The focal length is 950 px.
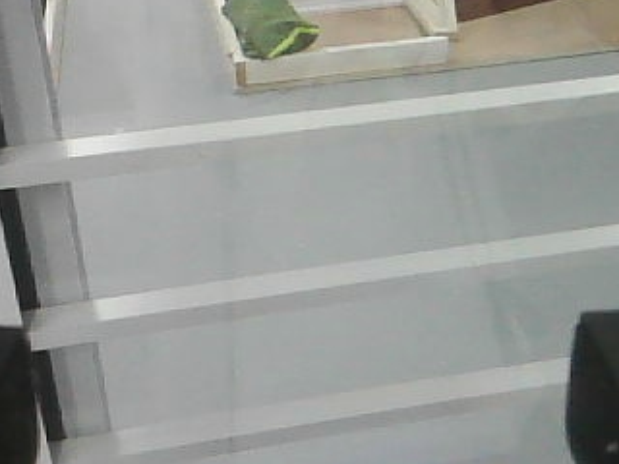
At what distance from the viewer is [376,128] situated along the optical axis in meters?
0.349

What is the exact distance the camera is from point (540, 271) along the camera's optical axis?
1.209 feet

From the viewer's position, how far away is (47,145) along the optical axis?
0.314 meters

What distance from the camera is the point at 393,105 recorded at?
356 mm

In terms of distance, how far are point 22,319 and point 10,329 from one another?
242mm

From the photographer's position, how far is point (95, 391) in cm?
36.6

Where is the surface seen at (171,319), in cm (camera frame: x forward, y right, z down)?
(37.2, -5.3, 3.4)

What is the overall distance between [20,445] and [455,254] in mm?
262

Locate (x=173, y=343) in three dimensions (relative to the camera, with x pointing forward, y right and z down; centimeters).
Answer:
(37.6, -5.3, 4.3)

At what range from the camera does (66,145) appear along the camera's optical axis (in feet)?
1.044

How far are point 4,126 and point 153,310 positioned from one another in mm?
95

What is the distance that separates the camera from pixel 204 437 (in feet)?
1.280

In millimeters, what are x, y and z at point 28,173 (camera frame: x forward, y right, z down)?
(308, -91, -19)

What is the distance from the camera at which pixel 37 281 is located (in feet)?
1.111

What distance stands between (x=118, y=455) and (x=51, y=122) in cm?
13.6

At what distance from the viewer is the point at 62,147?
1.037 ft

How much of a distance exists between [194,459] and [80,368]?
0.256ft

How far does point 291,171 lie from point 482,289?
0.292 ft
